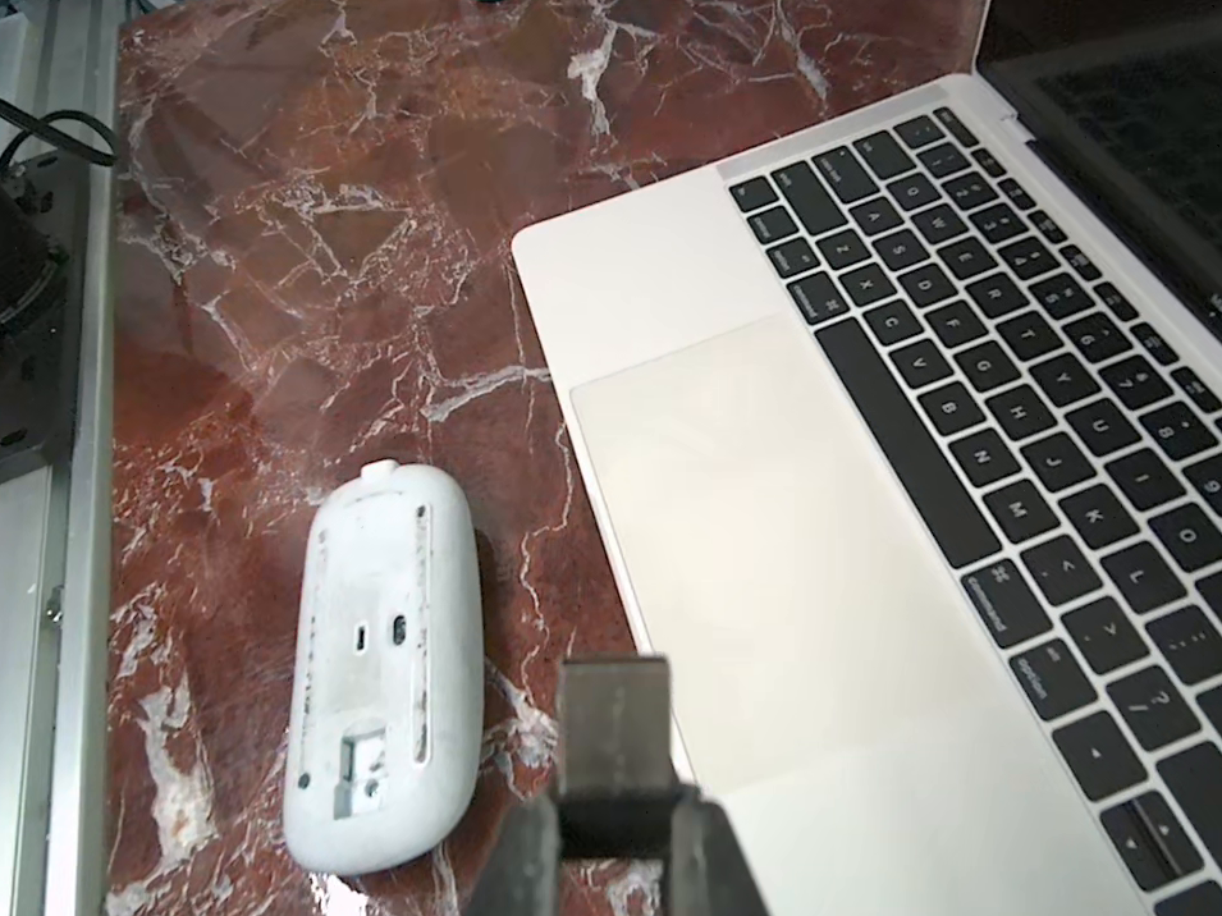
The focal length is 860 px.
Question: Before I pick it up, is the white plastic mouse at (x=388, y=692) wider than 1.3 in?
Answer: Yes.

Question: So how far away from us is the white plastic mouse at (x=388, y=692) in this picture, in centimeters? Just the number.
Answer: 23.8

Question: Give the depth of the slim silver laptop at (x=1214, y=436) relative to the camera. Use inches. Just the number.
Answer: 10.2

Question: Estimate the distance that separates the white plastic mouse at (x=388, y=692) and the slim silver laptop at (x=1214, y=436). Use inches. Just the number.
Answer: 9.9

